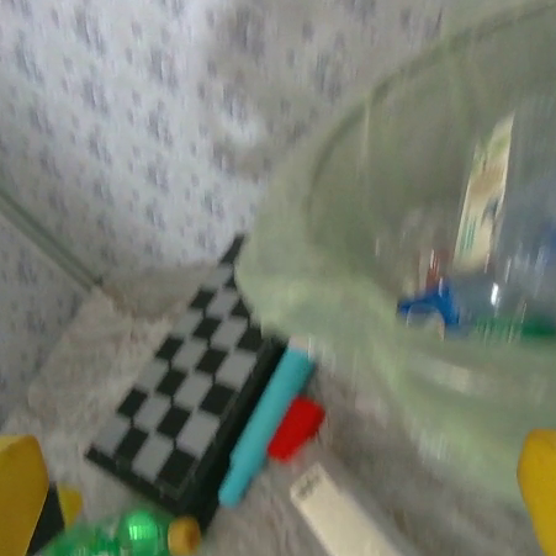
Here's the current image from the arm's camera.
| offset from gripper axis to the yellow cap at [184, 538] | 83mm left; 321mm down |
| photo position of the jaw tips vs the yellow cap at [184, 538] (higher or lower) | higher |
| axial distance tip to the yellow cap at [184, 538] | 215mm |
